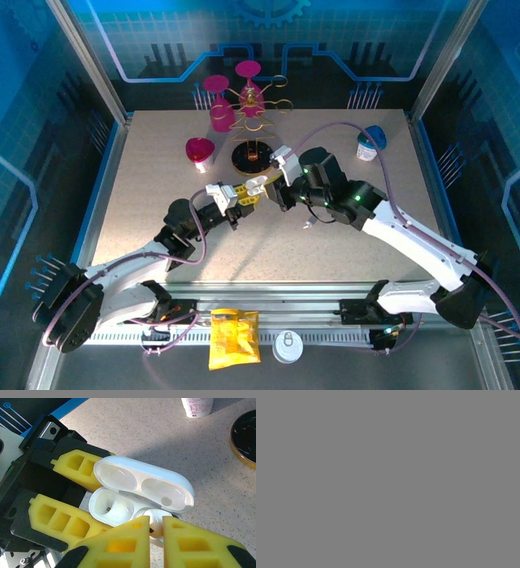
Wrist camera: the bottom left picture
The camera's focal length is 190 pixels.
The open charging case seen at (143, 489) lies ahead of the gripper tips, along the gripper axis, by 18 mm.
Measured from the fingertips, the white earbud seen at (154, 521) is 5 mm away.
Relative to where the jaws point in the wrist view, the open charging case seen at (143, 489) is 8 mm up.
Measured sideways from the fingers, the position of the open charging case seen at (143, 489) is 7 mm left.
